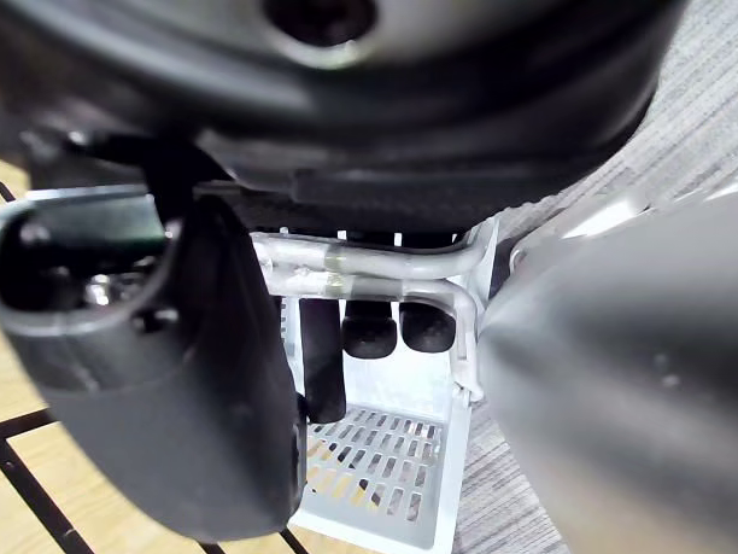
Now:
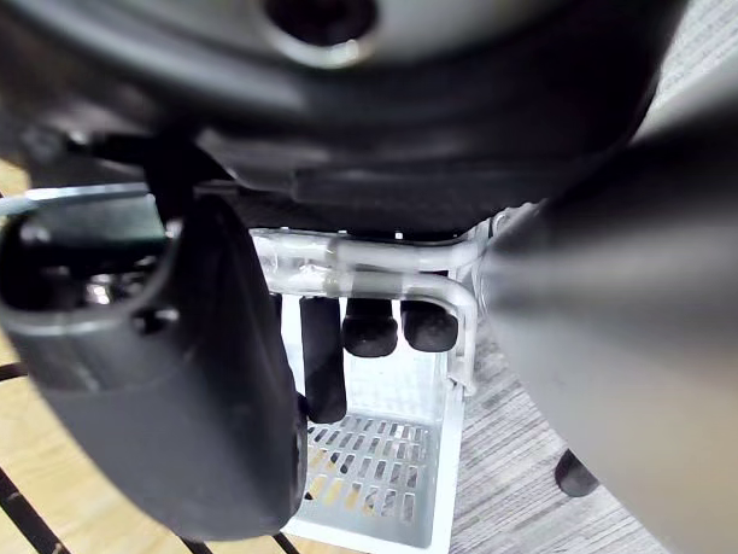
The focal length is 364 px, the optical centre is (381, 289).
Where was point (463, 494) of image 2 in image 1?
[491, 514]
